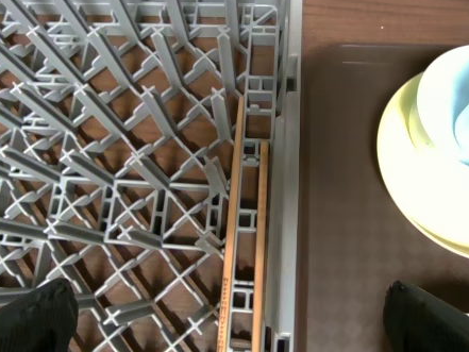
Q: sideways offset the plate at [453, 199] vs gripper
I need it in mm.
A: right by 203 millimetres
Q: Tell me how much farther the gripper must advance to line up with the plate at [453, 199]. I need it in mm.
A: 196 millimetres
